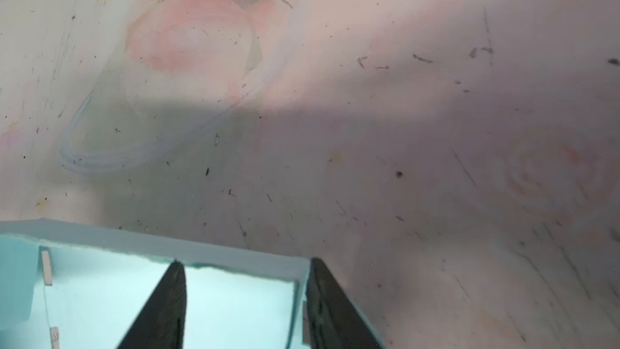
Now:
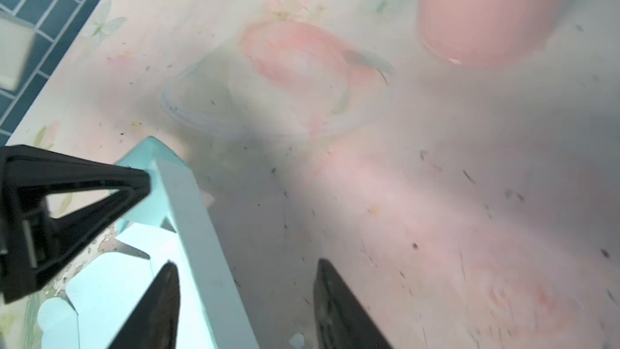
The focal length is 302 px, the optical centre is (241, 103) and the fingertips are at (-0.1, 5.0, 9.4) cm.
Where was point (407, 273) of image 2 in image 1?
[404, 214]
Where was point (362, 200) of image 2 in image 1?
[317, 152]
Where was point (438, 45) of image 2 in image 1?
out of view
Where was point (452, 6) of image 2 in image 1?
out of view
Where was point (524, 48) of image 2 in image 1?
out of view
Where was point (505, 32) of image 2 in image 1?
out of view
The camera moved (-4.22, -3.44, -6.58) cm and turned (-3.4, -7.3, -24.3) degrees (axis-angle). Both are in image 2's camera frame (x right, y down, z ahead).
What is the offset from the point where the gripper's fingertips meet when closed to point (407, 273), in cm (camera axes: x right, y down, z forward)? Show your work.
In image 1: (404, 214)
Lens distortion: small, but non-square pixels can throw off triangulation
Estimated depth ~ 21.2 cm
Right of the camera ~ 11.6 cm
Down from the camera ~ 11.1 cm
Offset = (right, down, depth) - fingertips = (11.6, 11.1, 21.2) - (-0.1, 5.0, 9.4) = (11.7, 6.1, 11.8) cm
Between the fingers? no
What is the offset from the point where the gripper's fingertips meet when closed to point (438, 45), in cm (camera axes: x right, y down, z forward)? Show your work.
In image 1: out of view, so can't triangulate
Estimated depth ~ 25.3 cm
Right of the camera ~ 16.5 cm
Down from the camera ~ -4.6 cm
Offset = (right, down, depth) - fingertips = (16.5, -4.6, 25.3) - (-0.1, 5.0, 9.4) = (16.6, -9.6, 15.9) cm
Between the fingers? no
